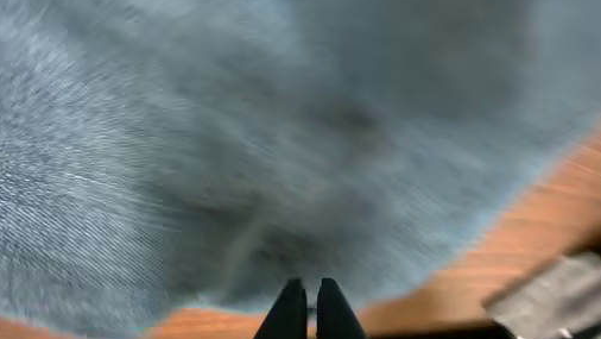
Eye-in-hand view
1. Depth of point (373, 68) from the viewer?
5.1 in
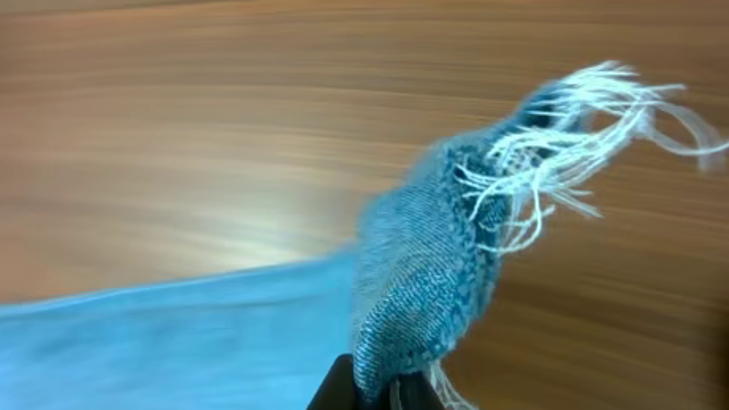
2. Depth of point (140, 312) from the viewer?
16.2 in
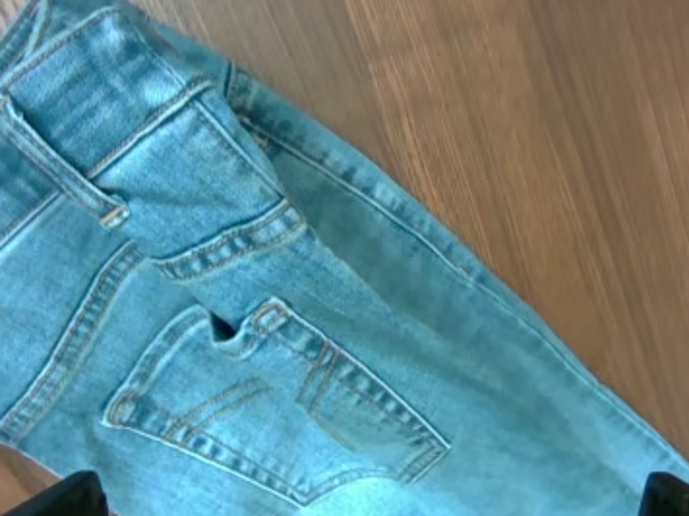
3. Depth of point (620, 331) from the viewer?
16.4 in
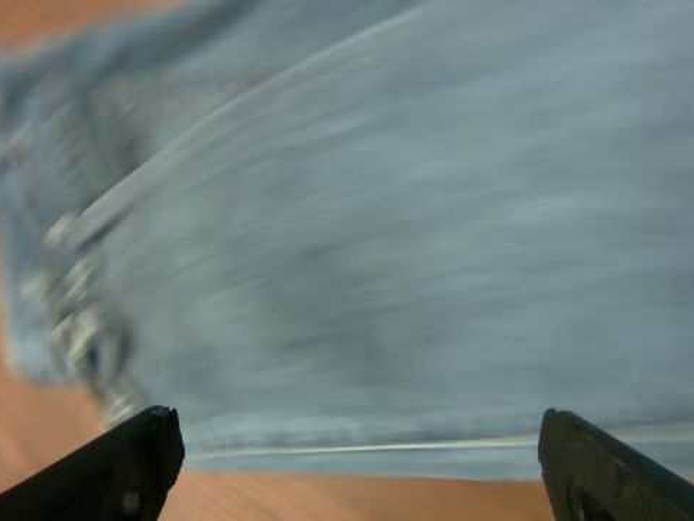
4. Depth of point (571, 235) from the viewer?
7.4 in
